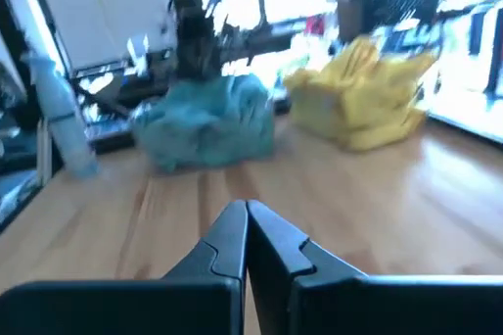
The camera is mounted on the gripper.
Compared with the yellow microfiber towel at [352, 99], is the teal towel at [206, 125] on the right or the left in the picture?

left

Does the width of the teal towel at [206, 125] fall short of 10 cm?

no

